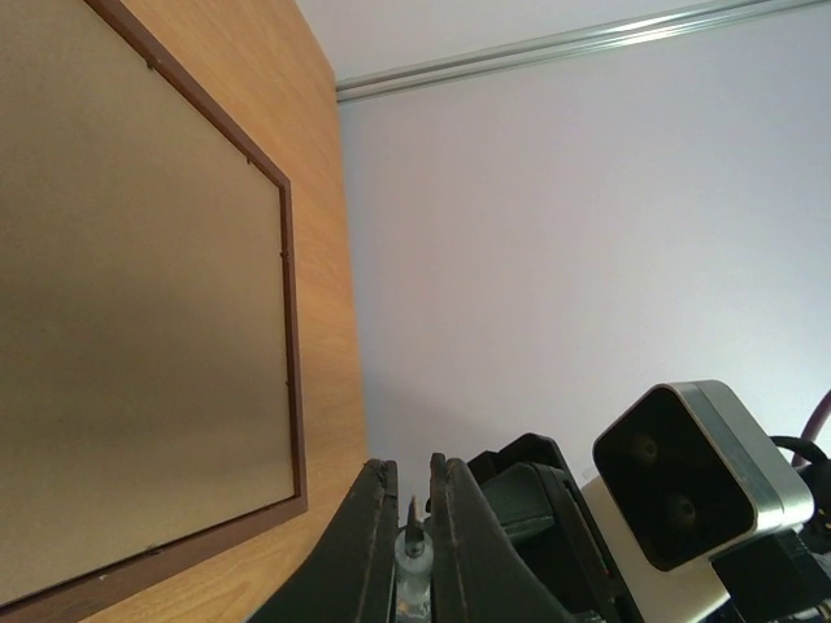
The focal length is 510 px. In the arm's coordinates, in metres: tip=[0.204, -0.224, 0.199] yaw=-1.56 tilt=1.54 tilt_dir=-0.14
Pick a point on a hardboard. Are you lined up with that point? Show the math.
Hardboard: at (146, 427)
Spot straight below the gripper: left of the picture
Gap right in the picture ≈ 0.107 m
Gap up in the picture ≈ 0.140 m
Picture right, in the arm's axes = (cos(yaw), sin(yaw)) = (cos(-1.56), sin(-1.56)) = (0.011, -1.000)
Picture up, in the arm's axes = (-sin(yaw), cos(yaw)) = (1.000, 0.011)
Move = gap right * picture right + gap up * picture up = 0.107 * (0.011, -1.000) + 0.140 * (1.000, 0.011) = (0.141, -0.105) m
Target = tip + move = (0.204, -0.224) + (0.141, -0.105) = (0.345, -0.329) m
Distance to move = sqrt(0.141^2 + (-0.105)^2) = 0.176 m
Lined up (within 0.02 m)? 0.176 >= 0.02, so no
